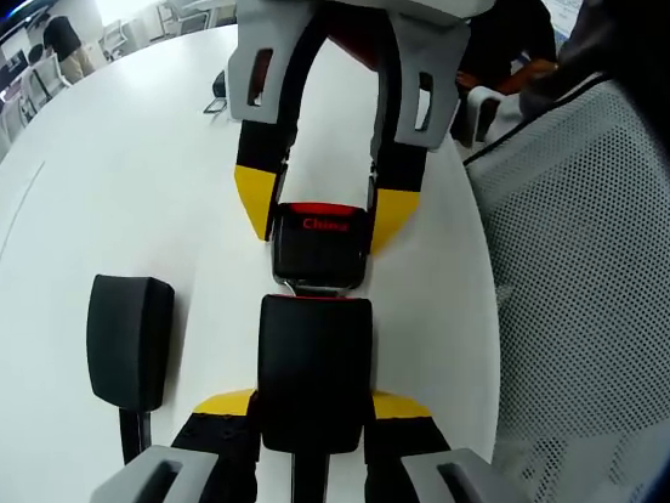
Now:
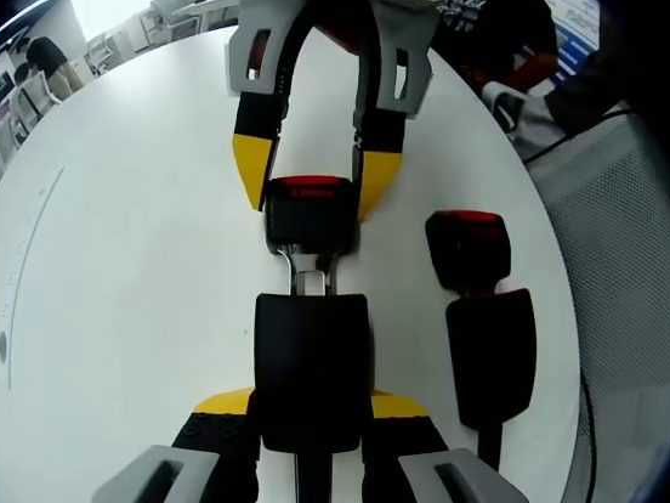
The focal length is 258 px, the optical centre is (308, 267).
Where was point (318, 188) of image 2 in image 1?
moved
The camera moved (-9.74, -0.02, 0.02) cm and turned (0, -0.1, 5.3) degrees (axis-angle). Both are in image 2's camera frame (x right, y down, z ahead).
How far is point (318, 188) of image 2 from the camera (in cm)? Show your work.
Match in image 1: it moved, so can't triangulate
Depth ~ 13.6 cm
